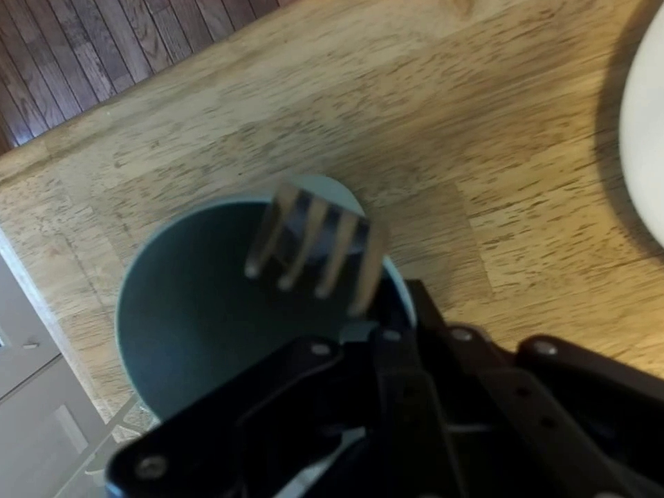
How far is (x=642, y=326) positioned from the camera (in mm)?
262

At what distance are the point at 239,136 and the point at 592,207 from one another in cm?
17.9

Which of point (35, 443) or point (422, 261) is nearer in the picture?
point (422, 261)

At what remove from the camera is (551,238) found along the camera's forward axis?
0.256m

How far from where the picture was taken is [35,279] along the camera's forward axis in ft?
1.082

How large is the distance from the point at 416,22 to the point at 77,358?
0.990 ft

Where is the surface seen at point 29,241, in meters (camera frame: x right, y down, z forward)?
(-0.197, -0.005, 0.321)

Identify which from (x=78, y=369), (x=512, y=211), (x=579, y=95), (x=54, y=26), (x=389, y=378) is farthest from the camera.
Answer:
(x=54, y=26)

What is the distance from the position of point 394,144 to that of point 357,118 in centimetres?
2.2

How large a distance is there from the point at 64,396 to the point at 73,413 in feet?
0.190

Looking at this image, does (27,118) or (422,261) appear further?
(27,118)

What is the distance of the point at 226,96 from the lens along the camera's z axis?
26.3 centimetres

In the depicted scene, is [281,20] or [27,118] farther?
[27,118]

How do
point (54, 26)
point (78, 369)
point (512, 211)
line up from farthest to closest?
point (54, 26) > point (78, 369) > point (512, 211)

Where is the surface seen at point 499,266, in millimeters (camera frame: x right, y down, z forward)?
(86, 9, 266)

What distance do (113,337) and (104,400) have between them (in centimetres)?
5.6

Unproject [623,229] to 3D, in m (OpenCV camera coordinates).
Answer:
(0.138, -0.009, 0.248)

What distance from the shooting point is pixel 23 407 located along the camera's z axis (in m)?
1.372

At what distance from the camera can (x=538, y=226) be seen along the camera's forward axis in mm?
255

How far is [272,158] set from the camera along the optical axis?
10.60 inches

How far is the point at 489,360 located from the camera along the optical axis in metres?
0.117

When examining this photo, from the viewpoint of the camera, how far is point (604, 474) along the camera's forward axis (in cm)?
7.6

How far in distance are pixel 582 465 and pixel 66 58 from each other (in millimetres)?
1506
